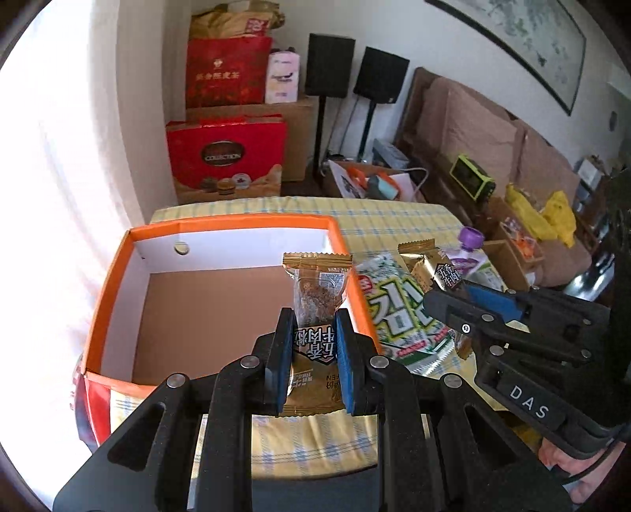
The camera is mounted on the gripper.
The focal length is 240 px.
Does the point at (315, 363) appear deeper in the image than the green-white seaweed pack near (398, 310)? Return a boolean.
False
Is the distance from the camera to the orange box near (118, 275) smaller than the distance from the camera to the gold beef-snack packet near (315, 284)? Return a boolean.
False
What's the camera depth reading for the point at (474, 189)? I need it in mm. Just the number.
582
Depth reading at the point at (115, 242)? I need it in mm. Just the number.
297
